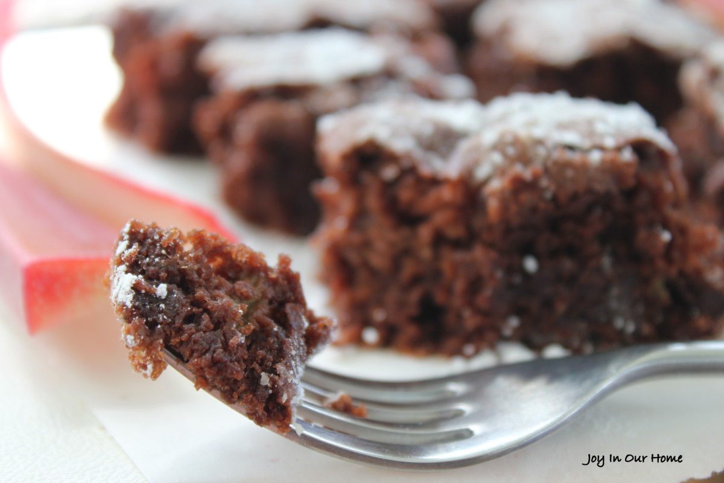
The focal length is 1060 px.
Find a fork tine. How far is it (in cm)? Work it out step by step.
Location: (384, 428)
Opposite edges: (298, 415), (469, 436)
Apparent size = √((469 - 298)² + (436 - 415)²) = 172 px
Actual size ≈ 2.2 cm
Distance = focal length · actual size / apparent size = 1060 · 2.2 / 172 = 13.6 cm
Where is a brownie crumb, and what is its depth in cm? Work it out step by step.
Location: (216, 318)
Opposite edges: (116, 246), (300, 374)
Apparent size = √((300 - 116)² + (374 - 246)²) = 224 px
Actual size ≈ 2.7 cm
Distance = focal length · actual size / apparent size = 1060 · 2.7 / 224 = 12.8 cm
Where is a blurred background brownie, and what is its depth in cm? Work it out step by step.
Location: (291, 108)
Opposite edges: (215, 160), (406, 41)
Apparent size = √((406 - 215)² + (160 - 41)²) = 225 px
Actual size ≈ 4.6 cm
Distance = focal length · actual size / apparent size = 1060 · 4.6 / 225 = 21.7 cm
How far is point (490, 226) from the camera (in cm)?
16.3
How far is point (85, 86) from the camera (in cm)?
27.1
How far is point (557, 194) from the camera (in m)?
0.16
